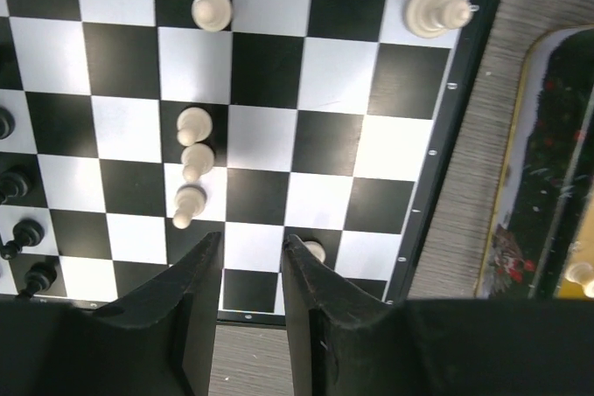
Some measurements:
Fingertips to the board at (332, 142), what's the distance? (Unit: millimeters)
67 mm
